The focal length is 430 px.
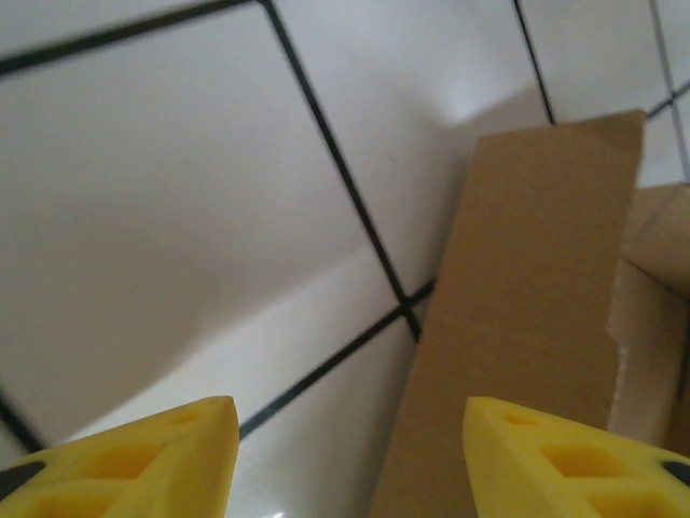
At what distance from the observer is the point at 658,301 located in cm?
22.1

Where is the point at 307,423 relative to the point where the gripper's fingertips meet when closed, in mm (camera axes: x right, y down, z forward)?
(-12, 14, 32)

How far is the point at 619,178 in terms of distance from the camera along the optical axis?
10.5 cm

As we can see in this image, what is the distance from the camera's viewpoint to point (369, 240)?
0.133 m

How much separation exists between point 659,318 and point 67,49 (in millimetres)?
272

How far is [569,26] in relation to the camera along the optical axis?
0.582 ft

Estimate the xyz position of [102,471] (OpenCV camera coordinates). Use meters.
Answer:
(-0.040, 0.035, 0.070)

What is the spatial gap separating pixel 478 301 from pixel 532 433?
53mm

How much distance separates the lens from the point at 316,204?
124 mm

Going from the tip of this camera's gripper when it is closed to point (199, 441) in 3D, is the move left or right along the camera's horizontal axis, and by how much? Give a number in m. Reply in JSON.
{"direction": "left", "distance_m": 0.026}

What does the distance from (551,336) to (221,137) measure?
9.7cm

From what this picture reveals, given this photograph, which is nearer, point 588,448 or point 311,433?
point 588,448

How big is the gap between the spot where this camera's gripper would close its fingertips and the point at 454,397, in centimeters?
3.8

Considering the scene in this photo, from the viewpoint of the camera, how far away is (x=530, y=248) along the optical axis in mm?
116

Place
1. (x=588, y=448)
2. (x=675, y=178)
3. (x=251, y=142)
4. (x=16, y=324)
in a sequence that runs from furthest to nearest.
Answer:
(x=675, y=178) > (x=251, y=142) > (x=16, y=324) > (x=588, y=448)

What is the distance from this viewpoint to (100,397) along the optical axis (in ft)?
0.324

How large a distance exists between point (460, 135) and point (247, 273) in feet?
0.294

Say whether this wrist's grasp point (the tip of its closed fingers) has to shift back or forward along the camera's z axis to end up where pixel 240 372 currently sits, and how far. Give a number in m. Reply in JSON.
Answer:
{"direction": "forward", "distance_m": 0.021}

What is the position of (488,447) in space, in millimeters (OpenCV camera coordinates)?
(27, 35, 79)

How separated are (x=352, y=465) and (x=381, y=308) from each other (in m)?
0.050

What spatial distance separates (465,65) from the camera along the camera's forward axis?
14.9 centimetres

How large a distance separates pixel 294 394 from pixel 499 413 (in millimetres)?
62

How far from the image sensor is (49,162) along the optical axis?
9.2 centimetres

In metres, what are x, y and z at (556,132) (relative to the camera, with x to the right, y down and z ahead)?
(0.061, -0.037, 0.122)

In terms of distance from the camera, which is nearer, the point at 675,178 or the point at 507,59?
the point at 507,59

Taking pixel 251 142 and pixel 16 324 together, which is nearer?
pixel 16 324

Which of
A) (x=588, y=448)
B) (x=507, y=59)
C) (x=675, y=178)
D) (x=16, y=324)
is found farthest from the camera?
(x=675, y=178)
